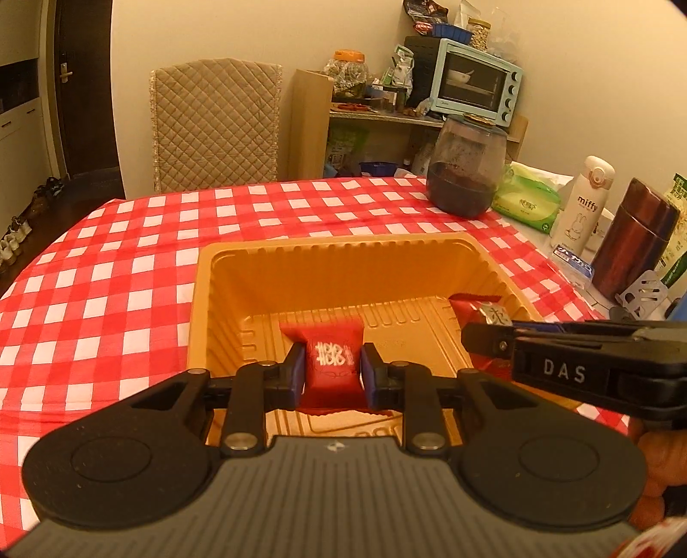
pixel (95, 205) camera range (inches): 73.2
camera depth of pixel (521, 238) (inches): 18.5
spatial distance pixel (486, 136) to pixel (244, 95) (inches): 30.7
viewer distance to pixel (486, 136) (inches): 16.8
